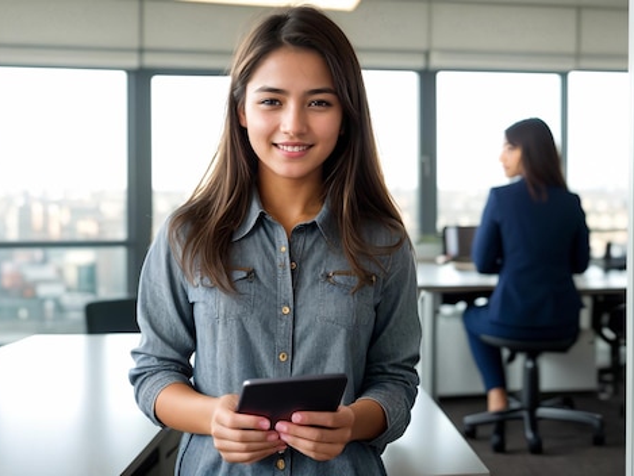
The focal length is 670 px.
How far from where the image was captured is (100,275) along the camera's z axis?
5703mm

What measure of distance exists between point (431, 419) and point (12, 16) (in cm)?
499

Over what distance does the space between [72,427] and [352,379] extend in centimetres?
78

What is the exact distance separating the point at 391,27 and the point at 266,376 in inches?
201

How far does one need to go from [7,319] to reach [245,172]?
5082mm

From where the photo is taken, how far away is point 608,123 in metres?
6.09

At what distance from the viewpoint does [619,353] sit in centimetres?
447

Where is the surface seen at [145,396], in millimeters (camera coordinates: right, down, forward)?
(-289, 268, 1125)

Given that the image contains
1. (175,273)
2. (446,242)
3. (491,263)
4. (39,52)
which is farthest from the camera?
(39,52)

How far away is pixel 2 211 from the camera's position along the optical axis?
17.9ft

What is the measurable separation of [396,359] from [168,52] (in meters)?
4.86

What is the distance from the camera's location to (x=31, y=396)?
5.93 ft

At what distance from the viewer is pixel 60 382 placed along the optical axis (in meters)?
1.98

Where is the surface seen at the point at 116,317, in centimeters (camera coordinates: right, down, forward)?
(-94, 37, 314)

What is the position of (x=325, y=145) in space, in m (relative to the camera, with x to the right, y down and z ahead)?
(0.01, -0.16, 1.13)

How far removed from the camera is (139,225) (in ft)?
18.6

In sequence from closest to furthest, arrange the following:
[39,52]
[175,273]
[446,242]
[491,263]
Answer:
1. [175,273]
2. [491,263]
3. [446,242]
4. [39,52]

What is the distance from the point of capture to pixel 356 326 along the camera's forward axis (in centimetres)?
114

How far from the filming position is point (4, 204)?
215 inches

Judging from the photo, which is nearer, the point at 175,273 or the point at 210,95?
the point at 175,273

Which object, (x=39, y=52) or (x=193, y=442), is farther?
(x=39, y=52)

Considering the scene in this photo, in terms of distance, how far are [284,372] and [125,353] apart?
1.43 meters

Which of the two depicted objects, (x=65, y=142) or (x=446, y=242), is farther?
(x=65, y=142)
